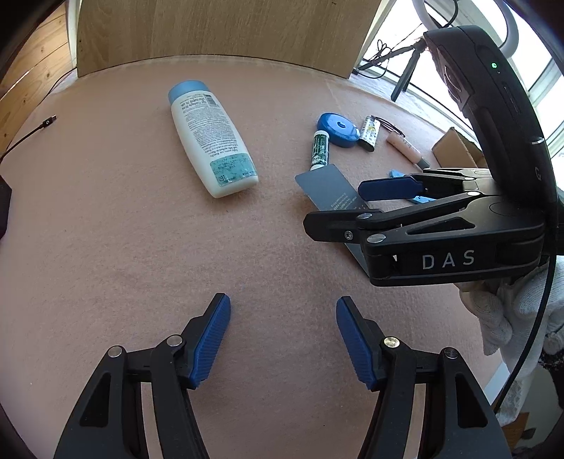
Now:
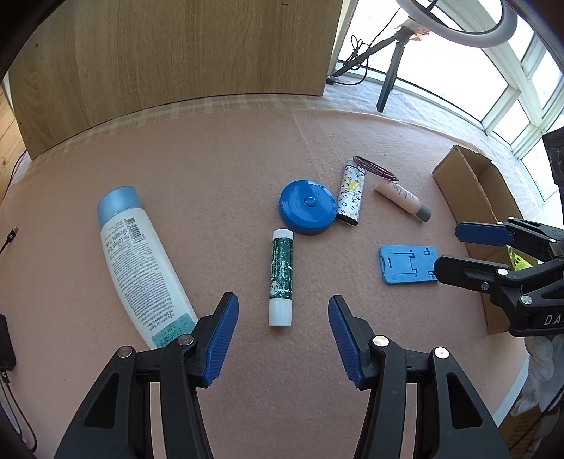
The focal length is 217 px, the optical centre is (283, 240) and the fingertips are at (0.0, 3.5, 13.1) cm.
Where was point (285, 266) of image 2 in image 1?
[324, 148]
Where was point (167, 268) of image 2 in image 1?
[233, 127]
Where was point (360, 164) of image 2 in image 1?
[376, 120]
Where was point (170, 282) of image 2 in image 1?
[236, 133]
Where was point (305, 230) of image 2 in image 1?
[337, 138]
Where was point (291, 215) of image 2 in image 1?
[328, 127]
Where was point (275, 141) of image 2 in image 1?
[313, 93]
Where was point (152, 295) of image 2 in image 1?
[221, 134]
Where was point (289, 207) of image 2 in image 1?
[326, 123]
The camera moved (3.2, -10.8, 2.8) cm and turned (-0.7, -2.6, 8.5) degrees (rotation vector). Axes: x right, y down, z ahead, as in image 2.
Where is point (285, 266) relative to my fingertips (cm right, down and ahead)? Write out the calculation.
Match in image 1: (324, 148)
Lens distortion: small
Without the rotation = (324, 148) rotated by (0.7, 2.6, -8.5) degrees = (320, 138)
Parallax in y = 138 - 266 = -128 px
Pixels from centre = 138 - 240 = -102 px
Depth = (focal length * move down - pixels from centre * move ahead) / parallax = (217 * (-10.8) - (-102) * 2.8) / (-128) = (-2343.6 - (-285.6)) / (-128) = -2058 / (-128) = 16.1 cm
Right of the camera = (x - centre x) * depth / focal length = (285 - 283) * 16.1 / 217 = 0.1 cm
Down from the camera = (y - centre y) * depth / focal length = (266 - 240) * 16.1 / 217 = 1.9 cm
Offset = (right, down, depth) - fingertips = (0.1, 1.9, 16.1) - (0.0, 3.5, 13.1) = (0.1, -1.6, 3.0) cm
Between the fingers? no
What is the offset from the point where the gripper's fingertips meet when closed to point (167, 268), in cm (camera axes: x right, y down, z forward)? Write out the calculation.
Match in image 1: (233, 127)
Lens distortion: too large to triangulate
Depth: about 13.1 cm
Right of the camera: about -7.9 cm
Down from the camera: about 1.9 cm
Offset = (right, down, depth) - fingertips = (-7.9, 1.9, 13.1) - (0.0, 3.5, 13.1) = (-7.9, -1.6, 0.0) cm
Between the fingers? no
